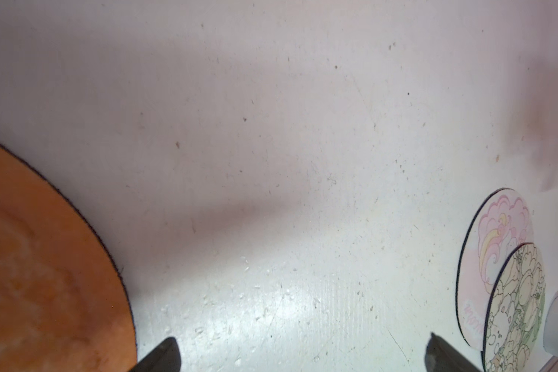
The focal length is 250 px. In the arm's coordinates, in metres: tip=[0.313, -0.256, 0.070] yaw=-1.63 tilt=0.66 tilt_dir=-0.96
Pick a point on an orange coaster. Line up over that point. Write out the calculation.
Orange coaster: at (19, 281)
Where the gripper would land: (249, 300)
Gap right in the picture ≈ -0.088 m
Gap up in the picture ≈ 0.028 m
Picture right, in the arm's axes = (cos(yaw), sin(yaw)) = (cos(-1.63), sin(-1.63)) = (-0.059, -0.998)
Picture up, in the arm's axes = (-sin(yaw), cos(yaw)) = (0.998, -0.059)
Move = gap right · picture right + gap up · picture up = -0.088 · (-0.059, -0.998) + 0.028 · (0.998, -0.059) = (0.033, 0.086) m
Goal = tip + move = (0.313, -0.256) + (0.033, 0.086) = (0.346, -0.170) m
Length of the move = √(0.033² + 0.086²) = 0.092 m
Lined up already (within 0.02 m)? 0.092 ≥ 0.02, so no
